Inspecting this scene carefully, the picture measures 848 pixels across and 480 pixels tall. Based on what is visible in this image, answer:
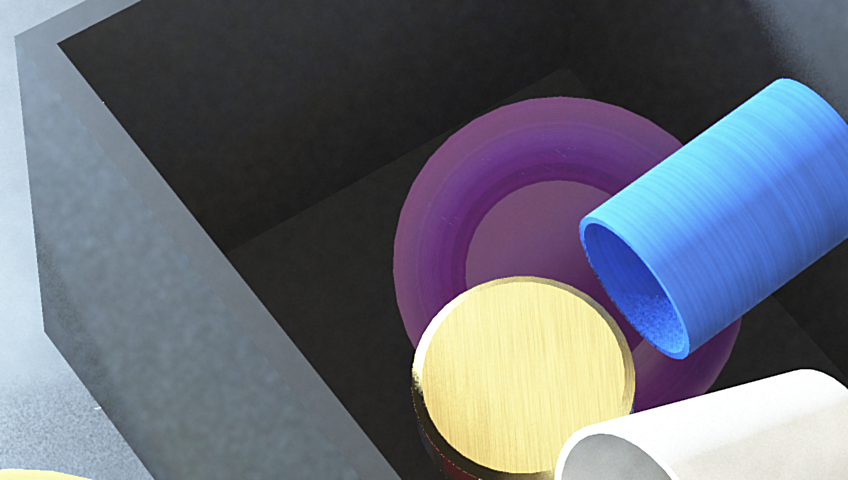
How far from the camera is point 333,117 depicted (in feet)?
4.36

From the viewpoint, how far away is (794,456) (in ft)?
3.48

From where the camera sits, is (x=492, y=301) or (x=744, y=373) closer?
(x=492, y=301)

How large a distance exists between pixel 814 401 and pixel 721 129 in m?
0.15

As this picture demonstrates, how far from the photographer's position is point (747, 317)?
1.36 metres

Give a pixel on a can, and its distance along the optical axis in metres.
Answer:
(517, 378), 1.117 metres

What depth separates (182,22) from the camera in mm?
1194

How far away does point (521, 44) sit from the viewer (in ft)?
4.55

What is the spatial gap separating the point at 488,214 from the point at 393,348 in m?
0.10

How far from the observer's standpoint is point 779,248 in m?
1.17

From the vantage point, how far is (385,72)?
132.6 centimetres

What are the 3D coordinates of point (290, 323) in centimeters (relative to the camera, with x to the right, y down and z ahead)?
(-6.1, 3.8, 134.0)

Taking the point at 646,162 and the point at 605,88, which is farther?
the point at 605,88

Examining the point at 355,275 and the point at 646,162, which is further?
the point at 355,275

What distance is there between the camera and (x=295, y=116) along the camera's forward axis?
4.284 feet

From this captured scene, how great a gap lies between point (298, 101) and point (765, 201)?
9.36 inches

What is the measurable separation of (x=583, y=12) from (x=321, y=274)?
176mm

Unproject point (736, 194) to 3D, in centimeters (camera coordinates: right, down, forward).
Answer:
(12.3, -1.8, 116.2)
